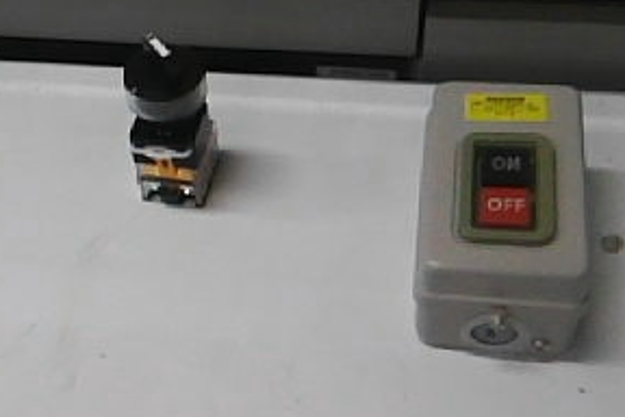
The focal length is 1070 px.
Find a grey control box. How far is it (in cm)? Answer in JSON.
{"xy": [504, 283], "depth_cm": 37.5}
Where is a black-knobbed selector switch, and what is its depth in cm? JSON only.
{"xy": [166, 77], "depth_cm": 43.0}
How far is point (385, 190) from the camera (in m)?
0.470
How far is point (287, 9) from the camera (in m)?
0.507
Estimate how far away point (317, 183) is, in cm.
47.7
